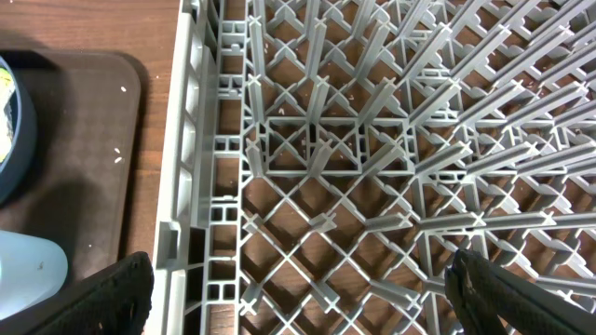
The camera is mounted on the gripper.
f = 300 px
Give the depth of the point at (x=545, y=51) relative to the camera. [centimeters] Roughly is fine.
28 cm.
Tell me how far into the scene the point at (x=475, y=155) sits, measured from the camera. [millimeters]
305 mm.
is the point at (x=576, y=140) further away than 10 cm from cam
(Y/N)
Y.
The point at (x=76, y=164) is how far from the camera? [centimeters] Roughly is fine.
29 cm.
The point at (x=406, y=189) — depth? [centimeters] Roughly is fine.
29 cm.
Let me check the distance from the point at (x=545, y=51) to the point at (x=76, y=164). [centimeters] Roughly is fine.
46 cm.
